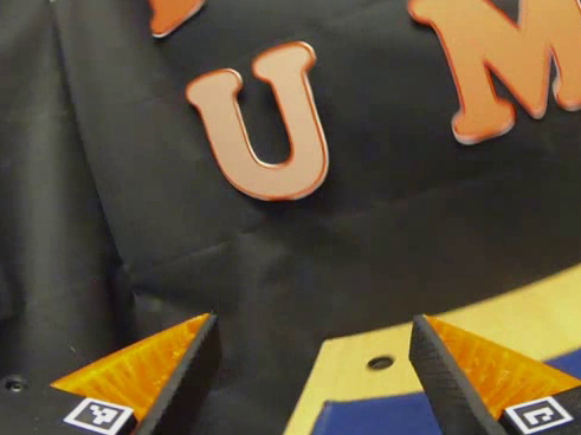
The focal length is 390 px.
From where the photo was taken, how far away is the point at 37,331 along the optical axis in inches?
28.49

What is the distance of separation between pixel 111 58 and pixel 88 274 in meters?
0.609

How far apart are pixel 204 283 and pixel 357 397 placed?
463 mm

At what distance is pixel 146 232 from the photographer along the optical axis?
880 mm

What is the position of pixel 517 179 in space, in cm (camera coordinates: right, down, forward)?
(44.8, -7.0, 65.0)

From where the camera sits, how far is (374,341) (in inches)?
32.34

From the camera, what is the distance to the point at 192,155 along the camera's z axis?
0.828 m

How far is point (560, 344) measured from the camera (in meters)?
0.514

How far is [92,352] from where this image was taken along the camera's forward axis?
2.586 ft

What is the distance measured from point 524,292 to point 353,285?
0.389m

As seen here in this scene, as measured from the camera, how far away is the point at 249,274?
87.4cm

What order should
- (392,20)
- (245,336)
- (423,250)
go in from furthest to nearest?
(245,336), (423,250), (392,20)

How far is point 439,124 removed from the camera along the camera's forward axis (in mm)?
659

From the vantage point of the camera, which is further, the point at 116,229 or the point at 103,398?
the point at 116,229

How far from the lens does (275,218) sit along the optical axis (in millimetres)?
814

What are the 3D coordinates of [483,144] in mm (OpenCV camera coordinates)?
(371, -148, 648)

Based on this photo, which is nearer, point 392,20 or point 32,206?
point 392,20

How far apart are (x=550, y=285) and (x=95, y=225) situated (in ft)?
3.597

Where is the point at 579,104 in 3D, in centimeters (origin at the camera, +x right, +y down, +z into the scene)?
(57.1, -22.6, 55.6)

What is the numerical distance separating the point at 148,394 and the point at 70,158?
3.071 feet

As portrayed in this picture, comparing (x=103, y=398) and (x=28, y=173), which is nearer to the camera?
(x=103, y=398)

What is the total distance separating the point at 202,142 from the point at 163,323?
0.518 m

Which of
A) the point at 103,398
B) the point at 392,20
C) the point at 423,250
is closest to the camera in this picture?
the point at 103,398
